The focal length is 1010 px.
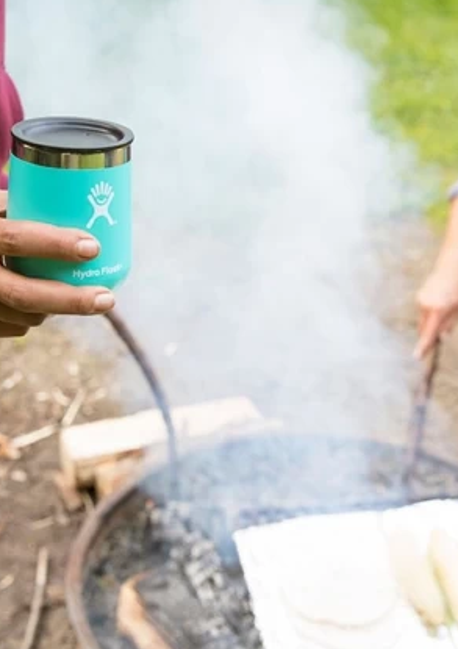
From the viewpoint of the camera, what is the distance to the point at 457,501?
2460mm

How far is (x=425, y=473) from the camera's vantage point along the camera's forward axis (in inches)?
103

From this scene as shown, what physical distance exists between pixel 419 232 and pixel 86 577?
94.1 inches

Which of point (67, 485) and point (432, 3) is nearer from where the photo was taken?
point (67, 485)

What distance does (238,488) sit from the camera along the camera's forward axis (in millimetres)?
2577

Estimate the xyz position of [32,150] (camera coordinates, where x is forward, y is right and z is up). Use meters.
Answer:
(1.14, -0.22, 0.19)

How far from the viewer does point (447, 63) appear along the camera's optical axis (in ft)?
17.6

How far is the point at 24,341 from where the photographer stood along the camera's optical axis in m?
3.57

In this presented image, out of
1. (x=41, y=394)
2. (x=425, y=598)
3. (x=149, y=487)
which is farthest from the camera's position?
(x=41, y=394)

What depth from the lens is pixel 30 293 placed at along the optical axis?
3.58 feet

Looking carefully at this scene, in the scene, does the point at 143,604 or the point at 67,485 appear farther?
the point at 67,485

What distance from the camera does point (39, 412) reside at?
3.26 metres

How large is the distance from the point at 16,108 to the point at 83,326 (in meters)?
2.06

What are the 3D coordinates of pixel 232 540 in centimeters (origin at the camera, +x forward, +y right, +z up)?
(240, 1, -51)

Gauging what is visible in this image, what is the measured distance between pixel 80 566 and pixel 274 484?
565 mm

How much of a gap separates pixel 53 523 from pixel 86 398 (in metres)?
0.55

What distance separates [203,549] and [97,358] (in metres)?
1.23

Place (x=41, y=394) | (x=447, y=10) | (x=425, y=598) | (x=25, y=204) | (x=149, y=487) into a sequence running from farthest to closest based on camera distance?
1. (x=447, y=10)
2. (x=41, y=394)
3. (x=149, y=487)
4. (x=425, y=598)
5. (x=25, y=204)

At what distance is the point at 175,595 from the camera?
7.58ft

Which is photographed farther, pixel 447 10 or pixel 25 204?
pixel 447 10

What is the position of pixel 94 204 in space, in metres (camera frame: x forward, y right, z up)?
(1.17, -0.15, 0.14)

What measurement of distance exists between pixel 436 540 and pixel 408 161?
8.87ft

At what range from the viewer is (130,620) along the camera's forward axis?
2235 mm
